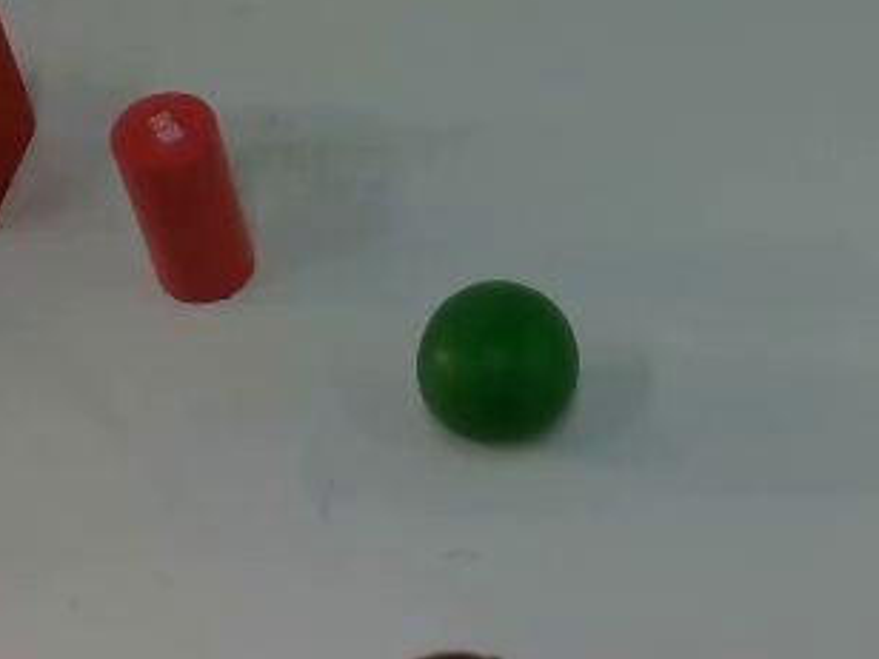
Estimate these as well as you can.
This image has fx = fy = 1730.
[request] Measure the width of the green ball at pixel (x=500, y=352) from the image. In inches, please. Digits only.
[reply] 1.7
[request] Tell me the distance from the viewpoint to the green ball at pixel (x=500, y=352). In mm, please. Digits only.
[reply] 449
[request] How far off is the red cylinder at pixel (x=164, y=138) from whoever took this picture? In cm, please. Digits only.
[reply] 46.7
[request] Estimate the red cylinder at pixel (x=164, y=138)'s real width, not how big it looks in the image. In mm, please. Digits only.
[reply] 27
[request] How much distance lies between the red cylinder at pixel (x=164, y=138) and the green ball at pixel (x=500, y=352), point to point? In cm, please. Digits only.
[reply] 10.9
